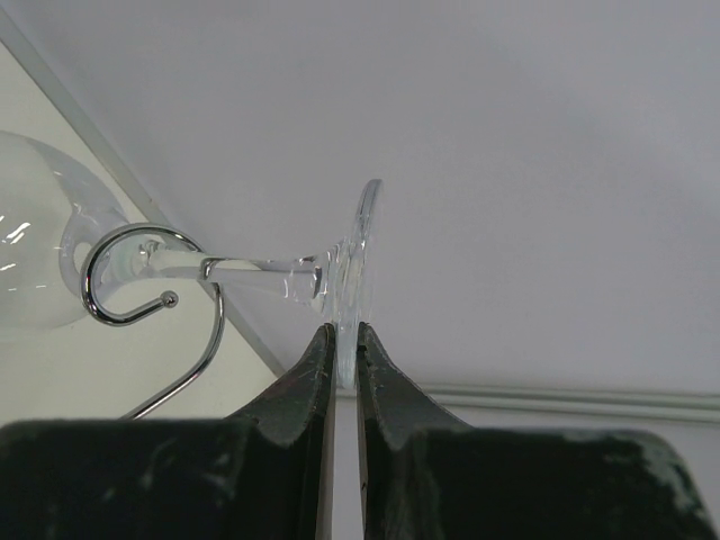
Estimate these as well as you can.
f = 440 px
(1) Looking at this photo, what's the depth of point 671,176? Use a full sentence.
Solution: The estimated depth of point 671,176 from the camera is 15.0 inches.
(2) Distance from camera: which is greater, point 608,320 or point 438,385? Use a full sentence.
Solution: Given point 608,320 and point 438,385, the farther one from the lens is point 438,385.
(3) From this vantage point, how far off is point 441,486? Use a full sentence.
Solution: Point 441,486 sits 1.2 inches from the camera.
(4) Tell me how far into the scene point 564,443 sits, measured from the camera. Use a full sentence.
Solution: From where the picture was taken, point 564,443 is about 1.3 inches away.
